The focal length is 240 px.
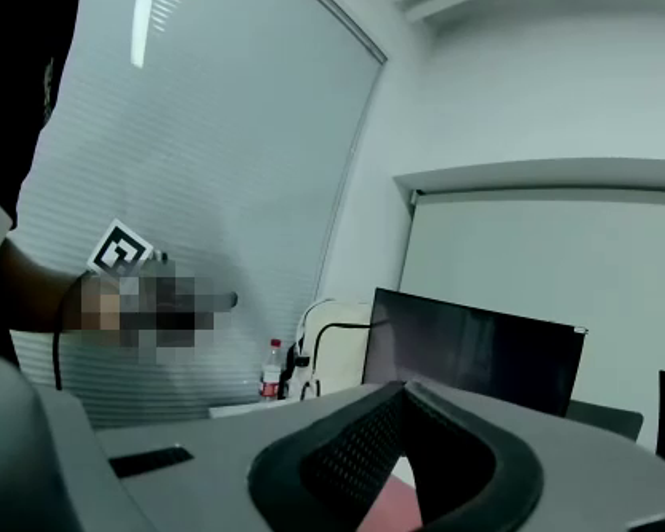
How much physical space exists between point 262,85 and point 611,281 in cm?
135.6

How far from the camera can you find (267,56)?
2.313ft

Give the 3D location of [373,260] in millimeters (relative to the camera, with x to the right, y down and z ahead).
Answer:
(189, -26, 1107)

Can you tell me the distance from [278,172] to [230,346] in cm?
58.3

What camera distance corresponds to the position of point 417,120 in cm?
111.0

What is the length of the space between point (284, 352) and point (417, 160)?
101.1 cm

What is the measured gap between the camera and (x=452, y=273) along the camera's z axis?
3.096ft

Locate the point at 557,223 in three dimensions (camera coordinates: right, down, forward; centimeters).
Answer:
(80.9, -16.1, 62.4)

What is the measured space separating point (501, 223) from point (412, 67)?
1.07 metres

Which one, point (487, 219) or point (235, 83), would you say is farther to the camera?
point (487, 219)

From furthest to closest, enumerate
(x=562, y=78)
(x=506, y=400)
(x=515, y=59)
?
(x=515, y=59) > (x=562, y=78) > (x=506, y=400)

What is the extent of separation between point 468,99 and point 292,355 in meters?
1.36

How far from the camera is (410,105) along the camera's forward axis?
44.99 inches

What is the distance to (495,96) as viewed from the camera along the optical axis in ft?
2.54

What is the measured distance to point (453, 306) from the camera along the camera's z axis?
1.872 feet

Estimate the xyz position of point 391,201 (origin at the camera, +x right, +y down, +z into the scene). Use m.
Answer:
(0.281, -0.322, 1.140)

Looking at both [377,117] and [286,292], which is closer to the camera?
[286,292]

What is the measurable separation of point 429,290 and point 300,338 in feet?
1.95

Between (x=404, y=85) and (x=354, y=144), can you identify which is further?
(x=404, y=85)

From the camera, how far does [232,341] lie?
769 millimetres

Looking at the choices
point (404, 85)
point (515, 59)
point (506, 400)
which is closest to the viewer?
point (506, 400)

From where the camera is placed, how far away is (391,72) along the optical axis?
102.3 centimetres

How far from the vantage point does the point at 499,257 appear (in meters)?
0.79
